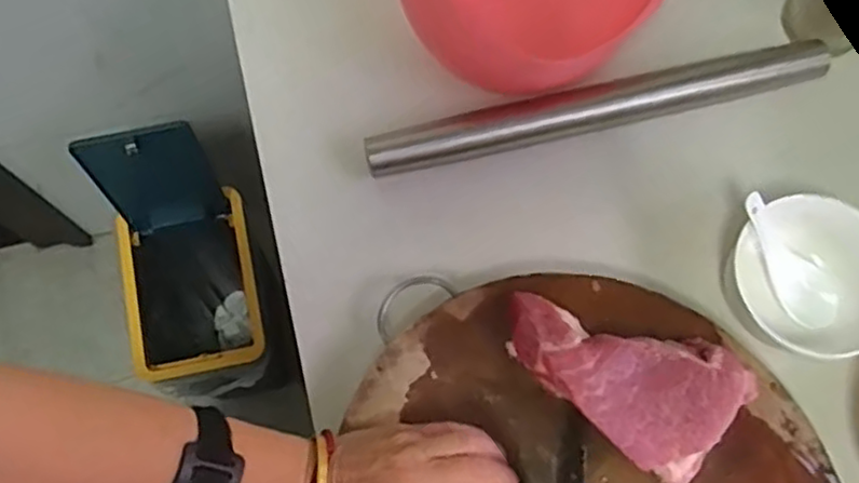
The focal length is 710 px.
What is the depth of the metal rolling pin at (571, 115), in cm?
56.6
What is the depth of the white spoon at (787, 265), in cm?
51.4
